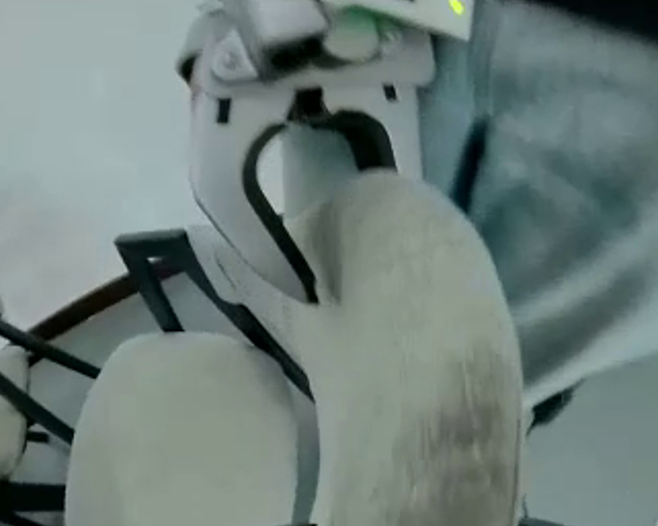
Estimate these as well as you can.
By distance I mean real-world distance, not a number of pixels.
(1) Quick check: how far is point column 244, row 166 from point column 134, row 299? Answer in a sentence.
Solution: The distance separating point column 244, row 166 and point column 134, row 299 is roughly 138.4 cm.
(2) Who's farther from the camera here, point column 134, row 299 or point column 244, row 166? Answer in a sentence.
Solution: Measured from the camera, the farther of point column 134, row 299 and point column 244, row 166 is point column 134, row 299.
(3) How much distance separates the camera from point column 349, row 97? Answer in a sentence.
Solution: From the lens, point column 349, row 97 is about 13.2 cm away.
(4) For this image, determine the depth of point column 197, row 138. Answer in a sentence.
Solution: The z-distance from the camera to point column 197, row 138 is 12.5 cm.
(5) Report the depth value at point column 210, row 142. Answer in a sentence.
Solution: The range from the camera to point column 210, row 142 is 12.5 cm.
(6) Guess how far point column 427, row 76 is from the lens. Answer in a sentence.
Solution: By my estimate, point column 427, row 76 is 13.8 cm from the camera.
